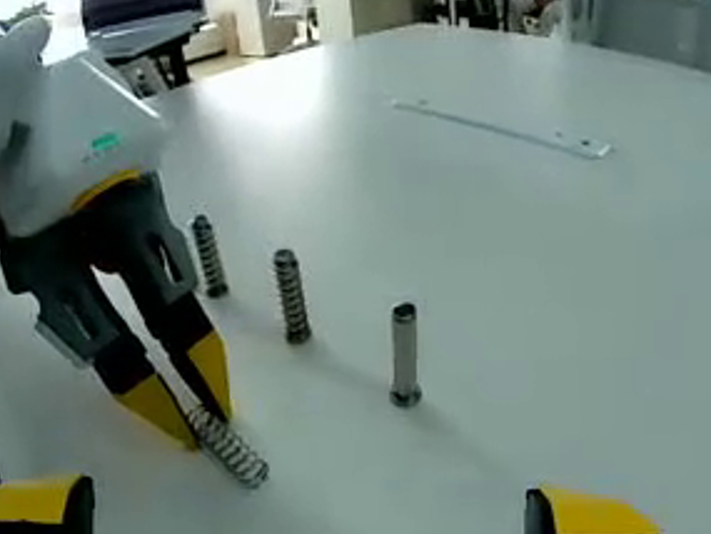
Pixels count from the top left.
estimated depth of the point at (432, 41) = 105 cm
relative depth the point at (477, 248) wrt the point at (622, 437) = 15 cm
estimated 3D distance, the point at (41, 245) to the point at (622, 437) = 29 cm
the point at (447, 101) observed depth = 68 cm
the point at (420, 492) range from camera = 22 cm
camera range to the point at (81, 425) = 26 cm
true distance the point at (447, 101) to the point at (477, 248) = 37 cm
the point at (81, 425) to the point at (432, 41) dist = 103 cm
